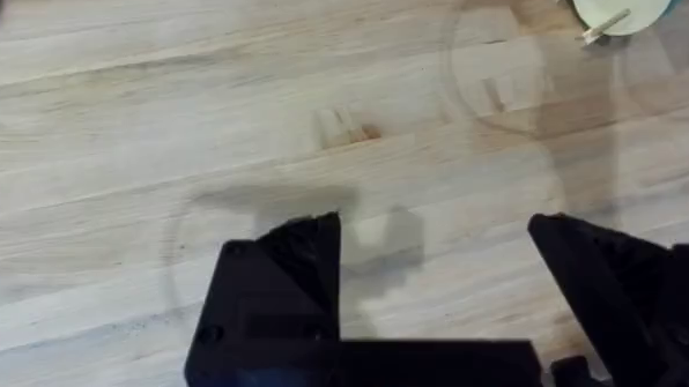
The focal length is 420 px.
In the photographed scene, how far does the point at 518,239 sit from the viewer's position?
0.526m

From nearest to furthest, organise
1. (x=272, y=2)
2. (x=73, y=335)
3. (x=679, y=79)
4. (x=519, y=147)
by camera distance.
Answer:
(x=73, y=335) < (x=272, y=2) < (x=519, y=147) < (x=679, y=79)

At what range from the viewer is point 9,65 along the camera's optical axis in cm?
44.8

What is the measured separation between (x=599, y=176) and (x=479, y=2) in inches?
10.68

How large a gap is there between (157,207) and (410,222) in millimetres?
290

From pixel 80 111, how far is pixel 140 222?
137mm

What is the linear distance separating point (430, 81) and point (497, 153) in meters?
0.123

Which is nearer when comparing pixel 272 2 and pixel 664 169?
pixel 272 2

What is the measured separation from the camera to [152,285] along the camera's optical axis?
1.499ft

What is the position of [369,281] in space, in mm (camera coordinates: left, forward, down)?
(-29, 494, 103)

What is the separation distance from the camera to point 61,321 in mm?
441

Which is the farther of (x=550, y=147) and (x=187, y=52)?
(x=550, y=147)

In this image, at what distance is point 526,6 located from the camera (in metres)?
0.546

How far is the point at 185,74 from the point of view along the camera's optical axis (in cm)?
47.6

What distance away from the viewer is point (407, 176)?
20.02 inches

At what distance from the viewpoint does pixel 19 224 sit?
1.443 feet

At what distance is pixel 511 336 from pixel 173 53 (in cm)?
52.1

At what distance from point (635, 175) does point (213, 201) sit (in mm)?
536

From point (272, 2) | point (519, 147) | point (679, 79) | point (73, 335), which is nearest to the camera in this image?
point (73, 335)

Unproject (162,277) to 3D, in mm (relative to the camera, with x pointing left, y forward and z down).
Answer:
(199, 459, 92)

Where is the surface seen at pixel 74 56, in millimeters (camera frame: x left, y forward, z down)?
(296, 458, -151)

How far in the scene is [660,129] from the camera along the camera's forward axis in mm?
565

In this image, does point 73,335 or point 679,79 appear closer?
point 73,335
